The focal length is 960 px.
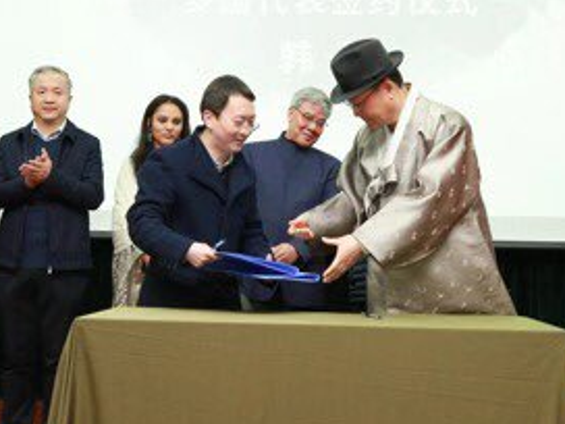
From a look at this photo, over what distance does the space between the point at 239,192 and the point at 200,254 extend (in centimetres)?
49

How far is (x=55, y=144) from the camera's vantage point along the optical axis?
3.93 meters

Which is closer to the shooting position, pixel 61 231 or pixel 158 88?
pixel 61 231

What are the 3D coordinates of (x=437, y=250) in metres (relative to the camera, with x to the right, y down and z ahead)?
(0.43, 0.11, 2.66)

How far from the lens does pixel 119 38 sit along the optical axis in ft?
16.9

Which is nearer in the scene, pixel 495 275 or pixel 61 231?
pixel 495 275

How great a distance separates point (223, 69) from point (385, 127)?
2381 millimetres

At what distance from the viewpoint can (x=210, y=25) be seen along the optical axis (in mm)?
5088

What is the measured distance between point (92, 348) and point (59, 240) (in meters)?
1.56

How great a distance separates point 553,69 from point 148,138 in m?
2.23

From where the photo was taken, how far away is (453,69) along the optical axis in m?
5.05

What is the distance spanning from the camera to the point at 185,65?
509 centimetres

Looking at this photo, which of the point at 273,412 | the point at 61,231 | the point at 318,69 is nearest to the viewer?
the point at 273,412

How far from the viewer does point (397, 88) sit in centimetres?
274

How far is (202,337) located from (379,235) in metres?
0.53

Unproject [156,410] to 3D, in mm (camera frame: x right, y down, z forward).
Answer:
(-312, 491, 2393)

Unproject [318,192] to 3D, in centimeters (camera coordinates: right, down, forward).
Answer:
(14, -8, 376)

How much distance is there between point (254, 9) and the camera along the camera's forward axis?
5.08 meters

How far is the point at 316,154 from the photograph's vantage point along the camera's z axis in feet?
12.7

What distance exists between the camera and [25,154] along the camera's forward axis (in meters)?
3.91

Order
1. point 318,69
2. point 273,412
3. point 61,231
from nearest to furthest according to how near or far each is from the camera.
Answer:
point 273,412, point 61,231, point 318,69

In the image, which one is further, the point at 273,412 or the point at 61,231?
the point at 61,231

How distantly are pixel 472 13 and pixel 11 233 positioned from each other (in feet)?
8.73
